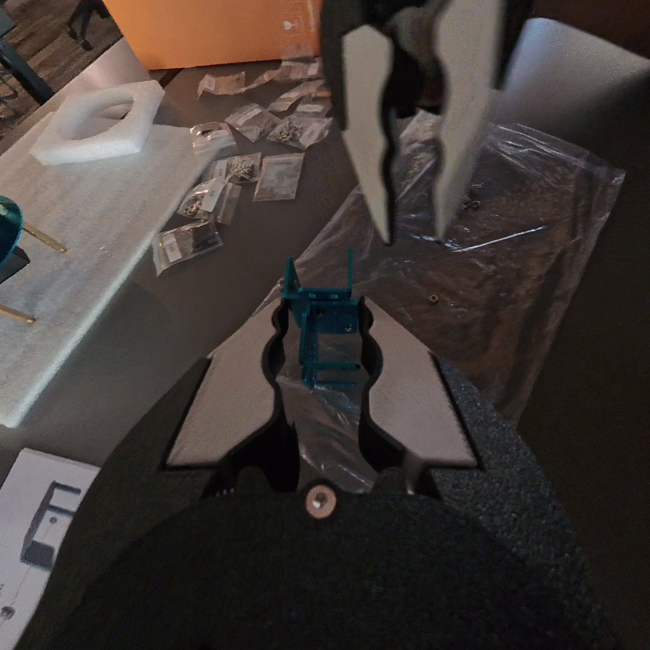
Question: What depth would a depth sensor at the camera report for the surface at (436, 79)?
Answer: About 15.7 centimeters.

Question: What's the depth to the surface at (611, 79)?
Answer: About 24.7 centimeters.

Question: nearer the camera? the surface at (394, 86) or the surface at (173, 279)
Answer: The surface at (394, 86).

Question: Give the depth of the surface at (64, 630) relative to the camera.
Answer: About 3.8 centimeters.

